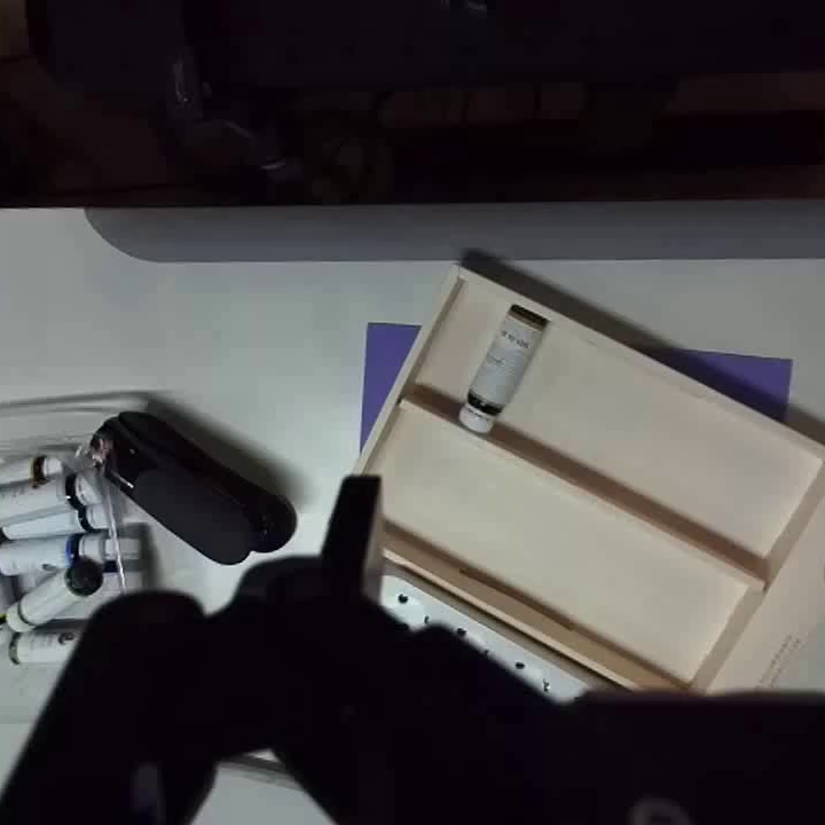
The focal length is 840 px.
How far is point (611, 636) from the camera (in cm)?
53.1
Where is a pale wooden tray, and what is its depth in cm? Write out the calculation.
Pixel: (620, 523)
Opposite edges: (389, 398), (820, 615)
Span in the image = √((820 − 389)² + (615 − 398)²) = 483 px
Real span ≈ 28.5 cm
Depth = focal length × real span ÷ span in the image = 840 × 28.5 ÷ 483 = 49.6 cm
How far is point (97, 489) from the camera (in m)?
0.534
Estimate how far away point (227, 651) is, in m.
0.111
